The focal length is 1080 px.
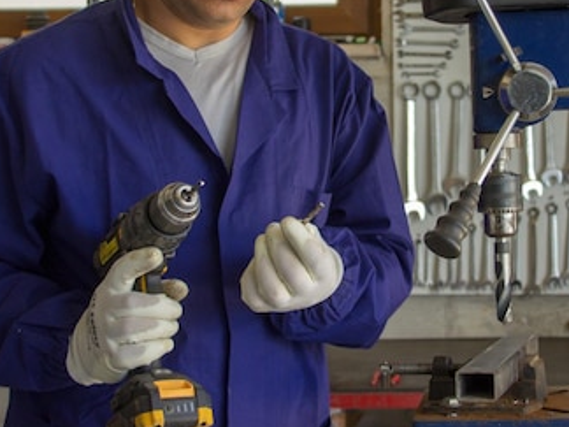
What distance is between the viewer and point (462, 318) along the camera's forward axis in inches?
131

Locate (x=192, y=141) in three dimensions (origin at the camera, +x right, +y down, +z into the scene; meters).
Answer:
(-0.12, -0.09, 1.40)

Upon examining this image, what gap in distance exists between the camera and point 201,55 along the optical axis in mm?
1493

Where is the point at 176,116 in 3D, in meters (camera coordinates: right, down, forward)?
(-0.14, -0.12, 1.40)

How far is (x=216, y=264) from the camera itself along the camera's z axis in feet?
4.52

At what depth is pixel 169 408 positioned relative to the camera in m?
1.19

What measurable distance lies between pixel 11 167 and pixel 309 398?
0.49m

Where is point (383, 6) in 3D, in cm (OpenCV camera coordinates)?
(31, -64, 332)

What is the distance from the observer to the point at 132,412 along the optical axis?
3.89ft

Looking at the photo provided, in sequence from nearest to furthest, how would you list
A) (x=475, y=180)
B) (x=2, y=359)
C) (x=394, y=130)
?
(x=475, y=180) → (x=2, y=359) → (x=394, y=130)

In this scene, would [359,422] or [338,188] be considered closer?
[338,188]

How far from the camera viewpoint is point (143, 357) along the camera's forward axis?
122cm

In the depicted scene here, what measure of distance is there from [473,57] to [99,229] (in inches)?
20.4

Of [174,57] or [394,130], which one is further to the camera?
[394,130]

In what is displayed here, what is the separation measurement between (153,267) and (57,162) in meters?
0.25

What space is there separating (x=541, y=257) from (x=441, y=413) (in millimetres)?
2138

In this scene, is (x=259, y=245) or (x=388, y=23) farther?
(x=388, y=23)

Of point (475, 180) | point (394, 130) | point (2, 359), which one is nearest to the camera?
point (475, 180)

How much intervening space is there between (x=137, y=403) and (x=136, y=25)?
0.52m

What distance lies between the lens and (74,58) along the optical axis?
1439mm

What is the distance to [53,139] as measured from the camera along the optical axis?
138 cm

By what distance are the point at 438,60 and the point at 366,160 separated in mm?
1819

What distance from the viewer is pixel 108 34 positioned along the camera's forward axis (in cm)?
147
